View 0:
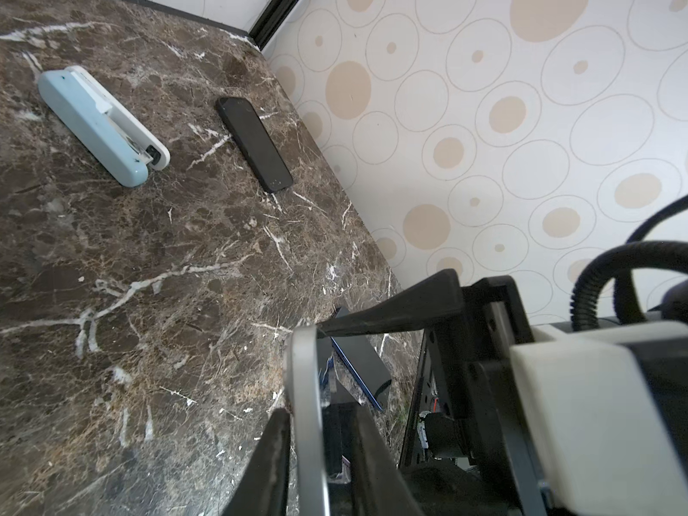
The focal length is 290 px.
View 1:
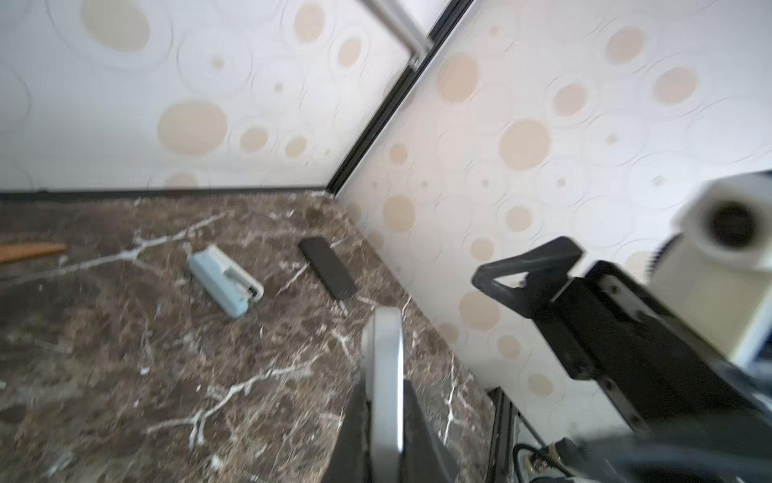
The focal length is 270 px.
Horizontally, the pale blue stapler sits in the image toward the left.
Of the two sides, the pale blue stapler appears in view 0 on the left.
